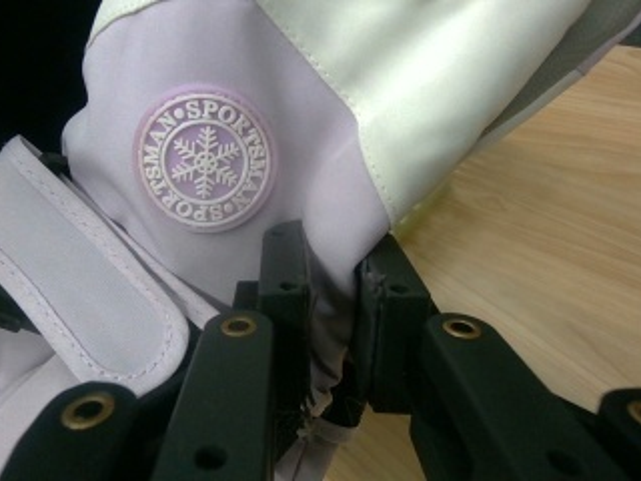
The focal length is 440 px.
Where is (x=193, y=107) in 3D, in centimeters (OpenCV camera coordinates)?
(-2.5, -2.6, 8.4)

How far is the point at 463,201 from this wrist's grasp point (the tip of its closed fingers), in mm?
232

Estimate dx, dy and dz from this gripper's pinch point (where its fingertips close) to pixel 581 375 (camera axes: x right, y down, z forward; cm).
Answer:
(13.6, 6.3, 12.4)

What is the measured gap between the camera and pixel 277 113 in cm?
8.6

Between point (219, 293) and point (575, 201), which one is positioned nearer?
point (219, 293)

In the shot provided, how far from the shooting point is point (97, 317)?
81 mm

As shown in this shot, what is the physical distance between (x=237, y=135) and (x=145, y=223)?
0.089 feet

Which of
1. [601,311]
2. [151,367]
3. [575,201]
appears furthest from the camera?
[575,201]

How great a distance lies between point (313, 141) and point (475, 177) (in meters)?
0.27

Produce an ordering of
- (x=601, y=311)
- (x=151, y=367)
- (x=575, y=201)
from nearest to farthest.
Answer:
(x=151, y=367)
(x=601, y=311)
(x=575, y=201)

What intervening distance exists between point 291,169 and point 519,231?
24.5 centimetres

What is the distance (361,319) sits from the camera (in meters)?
0.09

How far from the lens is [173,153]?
0.09 metres

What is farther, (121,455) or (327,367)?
(327,367)

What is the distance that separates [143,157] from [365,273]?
5.1 cm

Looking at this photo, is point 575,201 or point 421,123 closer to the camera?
point 421,123

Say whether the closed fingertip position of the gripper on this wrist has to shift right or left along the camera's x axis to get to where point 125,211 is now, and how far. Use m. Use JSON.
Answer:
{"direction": "left", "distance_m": 0.041}

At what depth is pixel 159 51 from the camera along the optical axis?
0.08m

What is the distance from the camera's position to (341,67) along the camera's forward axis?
8.5 centimetres

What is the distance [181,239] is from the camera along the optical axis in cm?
9.0

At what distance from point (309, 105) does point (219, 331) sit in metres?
0.05

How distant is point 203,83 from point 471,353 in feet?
0.22

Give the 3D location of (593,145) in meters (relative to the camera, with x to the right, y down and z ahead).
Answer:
(0.190, -0.067, 0.321)

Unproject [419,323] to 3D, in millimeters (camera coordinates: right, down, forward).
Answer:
(17, 15, 78)

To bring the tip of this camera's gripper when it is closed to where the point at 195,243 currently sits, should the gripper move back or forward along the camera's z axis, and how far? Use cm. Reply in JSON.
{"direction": "back", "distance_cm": 2.2}

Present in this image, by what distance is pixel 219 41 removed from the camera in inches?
3.24

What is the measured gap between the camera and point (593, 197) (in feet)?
0.97
